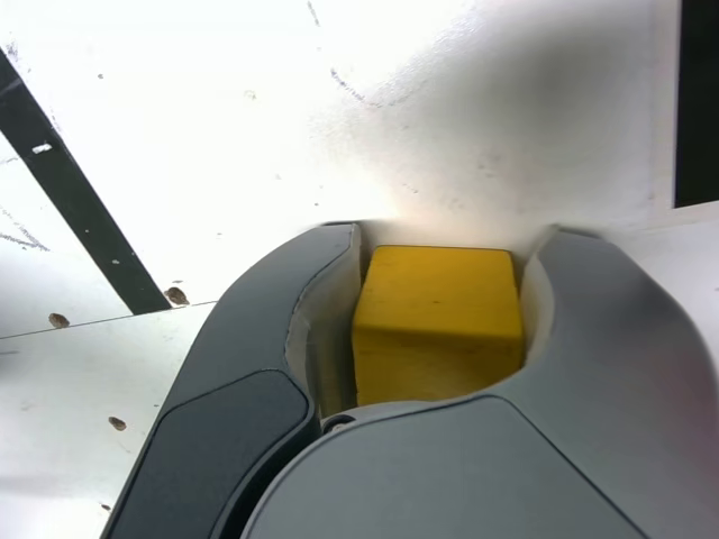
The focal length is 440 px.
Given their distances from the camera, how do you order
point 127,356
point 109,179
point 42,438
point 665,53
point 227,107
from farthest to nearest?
1. point 42,438
2. point 127,356
3. point 109,179
4. point 227,107
5. point 665,53

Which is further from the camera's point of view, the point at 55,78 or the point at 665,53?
the point at 55,78

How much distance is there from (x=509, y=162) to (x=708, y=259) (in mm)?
64

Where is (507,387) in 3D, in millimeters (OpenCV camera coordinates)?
(22, 17, 63)

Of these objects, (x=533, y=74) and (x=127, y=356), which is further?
(x=127, y=356)

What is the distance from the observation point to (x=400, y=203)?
0.428 ft

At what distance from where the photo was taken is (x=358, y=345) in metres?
0.110

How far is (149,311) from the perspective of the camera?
6.88 inches

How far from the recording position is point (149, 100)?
0.127 metres

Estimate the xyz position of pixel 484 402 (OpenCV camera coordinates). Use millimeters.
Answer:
(18, 19, 62)

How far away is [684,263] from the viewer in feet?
0.407

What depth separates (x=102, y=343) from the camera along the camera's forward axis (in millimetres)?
191

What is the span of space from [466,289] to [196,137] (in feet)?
0.297

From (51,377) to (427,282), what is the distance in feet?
0.655

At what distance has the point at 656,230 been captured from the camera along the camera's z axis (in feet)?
0.396

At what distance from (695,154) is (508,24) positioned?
0.058m

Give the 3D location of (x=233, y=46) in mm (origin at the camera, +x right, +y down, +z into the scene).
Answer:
(-32, -59, 115)

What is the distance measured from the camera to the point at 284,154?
0.129 metres

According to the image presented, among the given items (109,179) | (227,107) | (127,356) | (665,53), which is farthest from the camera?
(127,356)

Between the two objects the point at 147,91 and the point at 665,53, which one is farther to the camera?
the point at 147,91

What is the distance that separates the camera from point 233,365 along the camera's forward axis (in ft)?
0.255

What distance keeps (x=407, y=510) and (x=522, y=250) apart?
3.85 inches

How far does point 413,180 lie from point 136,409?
179 mm
